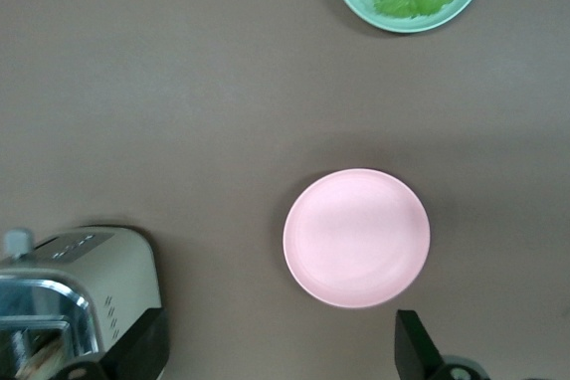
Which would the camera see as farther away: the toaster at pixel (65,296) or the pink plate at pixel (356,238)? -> The pink plate.
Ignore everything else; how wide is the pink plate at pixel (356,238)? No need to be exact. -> 20cm.
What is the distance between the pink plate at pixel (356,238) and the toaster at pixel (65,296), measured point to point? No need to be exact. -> 35cm.
